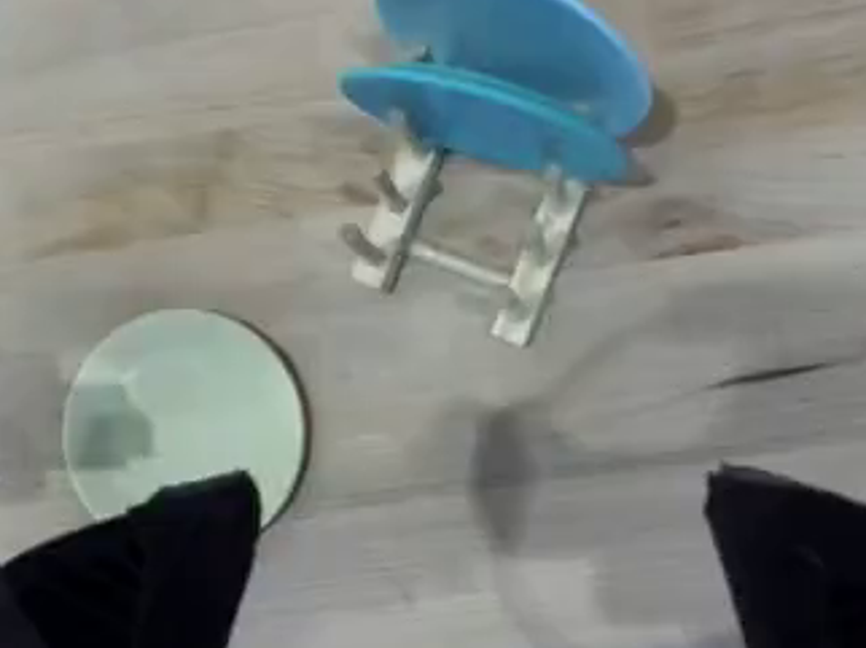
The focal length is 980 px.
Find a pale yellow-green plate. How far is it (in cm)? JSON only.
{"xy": [186, 399], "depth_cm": 45.6}
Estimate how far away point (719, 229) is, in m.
0.43
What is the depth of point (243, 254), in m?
0.46
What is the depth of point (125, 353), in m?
0.46
